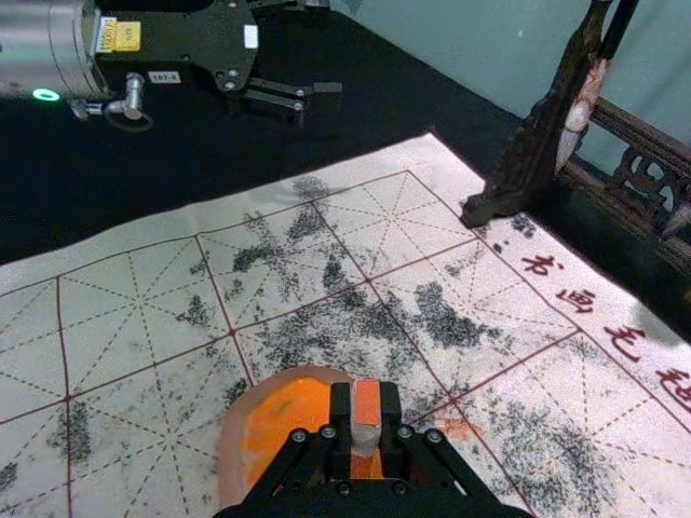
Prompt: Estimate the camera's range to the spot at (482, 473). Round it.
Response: 8 in.

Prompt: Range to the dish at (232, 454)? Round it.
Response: 8 in.

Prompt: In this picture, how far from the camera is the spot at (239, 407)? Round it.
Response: 9 in.

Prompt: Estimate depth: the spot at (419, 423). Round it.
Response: 9 in.

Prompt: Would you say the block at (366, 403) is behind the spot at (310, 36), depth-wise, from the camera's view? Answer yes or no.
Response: No.

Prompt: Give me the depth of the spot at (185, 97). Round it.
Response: 19 in.

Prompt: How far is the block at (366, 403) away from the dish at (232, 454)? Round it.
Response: 4 in.

